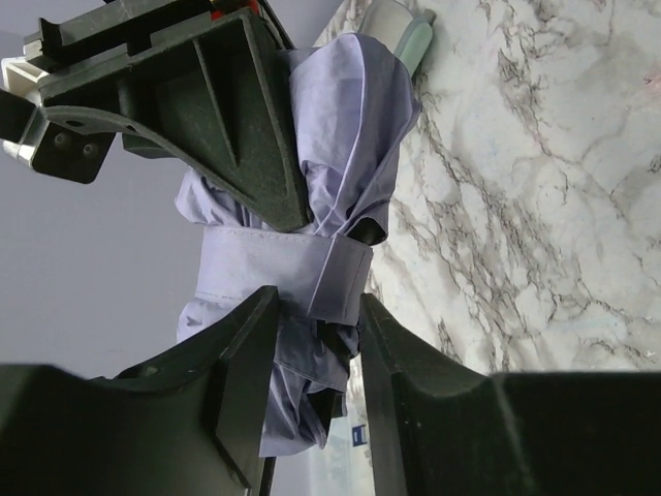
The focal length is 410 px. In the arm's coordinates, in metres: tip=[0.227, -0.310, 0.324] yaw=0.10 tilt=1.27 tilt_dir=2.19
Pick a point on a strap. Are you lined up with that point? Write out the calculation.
Strap: at (317, 273)
Spot straight below the gripper: (316, 303)
Offset right in the image: about 0.002 m
Offset up in the image: about 0.011 m
Image right, in the arm's axes = (cos(yaw), sin(yaw)) = (cos(0.10), sin(0.10)) = (0.995, 0.100)
Image up, in the arm's axes = (-sin(yaw), cos(yaw)) = (-0.100, 0.995)
Move = offset right * image right + offset up * image up = 0.002 * (0.995, 0.100) + 0.011 * (-0.100, 0.995) = (0.001, 0.011) m
Goal = tip + move = (0.227, -0.310) + (0.001, 0.011) = (0.228, -0.299) m
Length of the move = sqrt(0.001^2 + 0.011^2) = 0.011 m
Lined up (within 0.02 m)? 0.011 < 0.02, so yes
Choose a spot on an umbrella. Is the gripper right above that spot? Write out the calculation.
Umbrella: at (354, 105)
Spot straight below the gripper: (316, 303)
Offset right in the image: about 0.017 m
Offset up in the image: about 0.071 m
Image right, in the arm's axes = (cos(yaw), sin(yaw)) = (cos(0.10), sin(0.10)) = (0.995, 0.100)
Image up, in the arm's axes = (-sin(yaw), cos(yaw)) = (-0.100, 0.995)
Move = offset right * image right + offset up * image up = 0.017 * (0.995, 0.100) + 0.071 * (-0.100, 0.995) = (0.010, 0.072) m
Goal = tip + move = (0.227, -0.310) + (0.010, 0.072) = (0.237, -0.238) m
Length of the move = sqrt(0.010^2 + 0.072^2) = 0.073 m
Lined up (within 0.02 m)? 0.073 >= 0.02, so no
